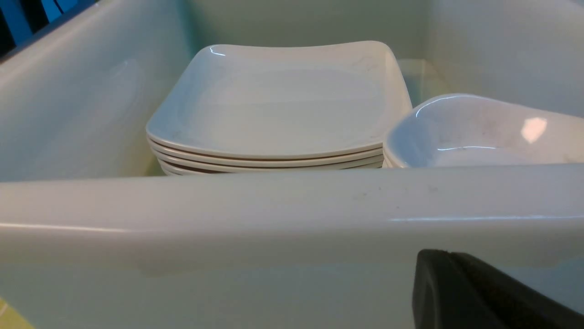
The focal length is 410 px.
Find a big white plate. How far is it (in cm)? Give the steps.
Location: (309, 102)
Opposite edges: (161, 104), (409, 98)
Span in the image = √((409 − 161)² + (104 − 98)²) = 248 px
Actual span ≈ 23.0 cm
Depth = focal length × actual span ÷ span in the image = 410 × 23.0 ÷ 248 = 38.0 cm
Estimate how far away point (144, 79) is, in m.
0.405
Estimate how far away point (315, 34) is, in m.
0.555
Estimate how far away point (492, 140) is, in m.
0.271
